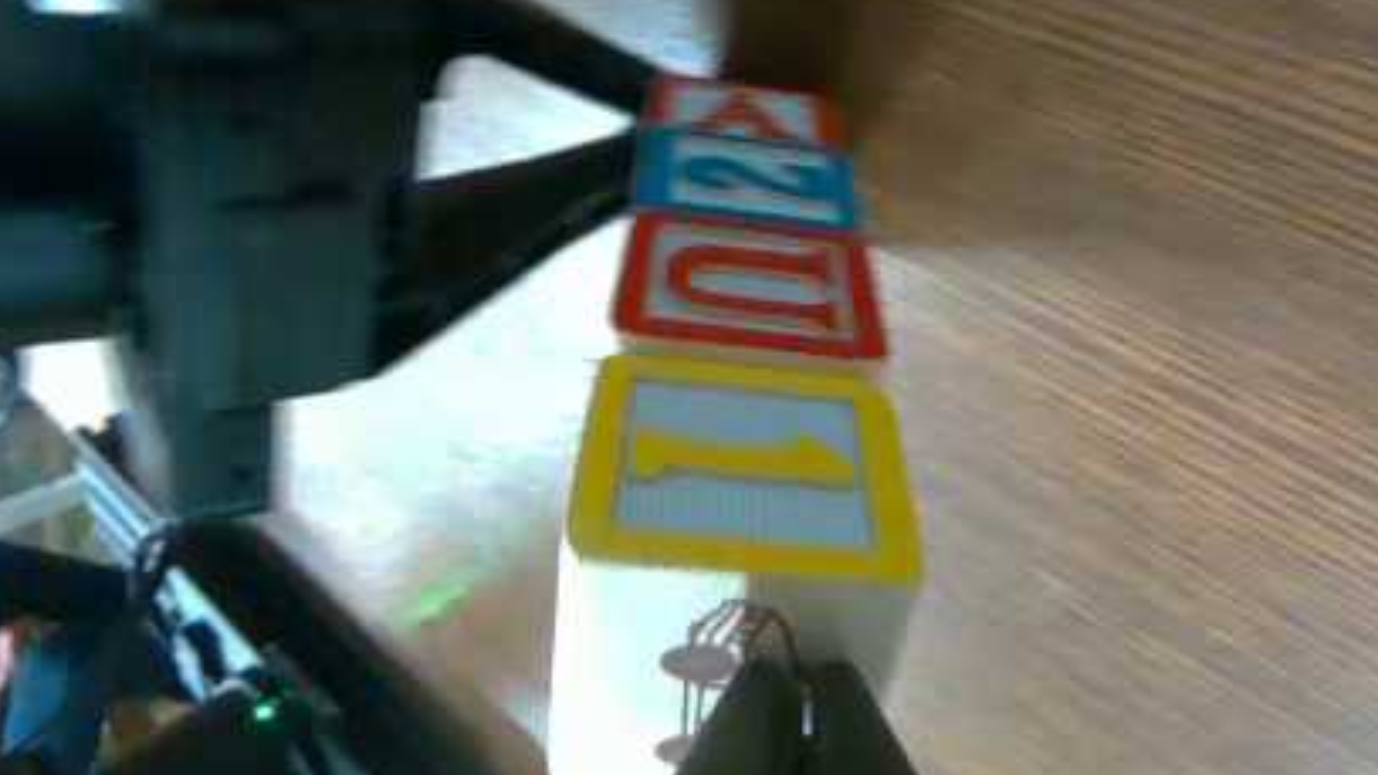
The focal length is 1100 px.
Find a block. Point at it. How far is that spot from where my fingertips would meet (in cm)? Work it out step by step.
Where the fingertips would meet: pixel (787, 714), depth ~ 9.5 cm
Block: pixel (726, 177), depth ~ 15.9 cm
Forward = object depth - fingertip depth = 15.9 - 9.5 = 6.4 cm
Right of the fingertips ~ -0.9 cm
Down from the fingertips ~ -5.4 cm
Distance = sqrt(forward**2 + right**2 + down**2) = sqrt(6.4**2 + (-0.9)**2 + (-5.4)**2) = 8.4 cm
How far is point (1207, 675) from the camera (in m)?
0.180
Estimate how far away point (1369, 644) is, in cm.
16.0
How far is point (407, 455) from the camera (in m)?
0.336
